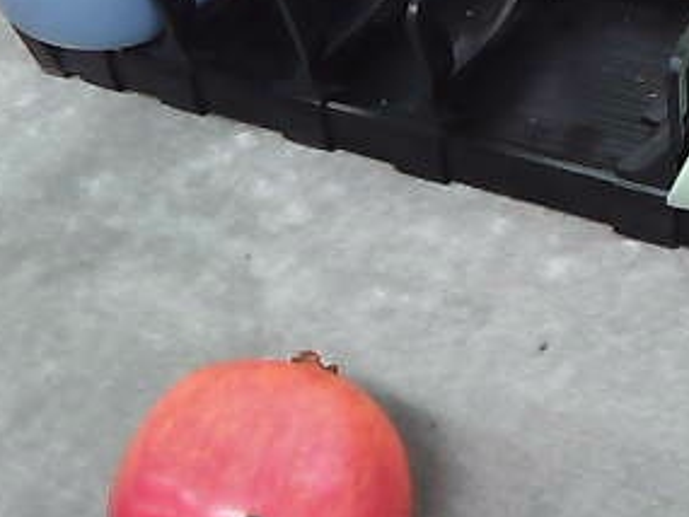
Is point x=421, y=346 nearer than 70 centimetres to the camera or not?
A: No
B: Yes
B
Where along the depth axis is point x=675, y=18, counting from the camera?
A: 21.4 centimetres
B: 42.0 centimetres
B
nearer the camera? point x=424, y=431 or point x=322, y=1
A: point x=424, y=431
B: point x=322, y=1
A
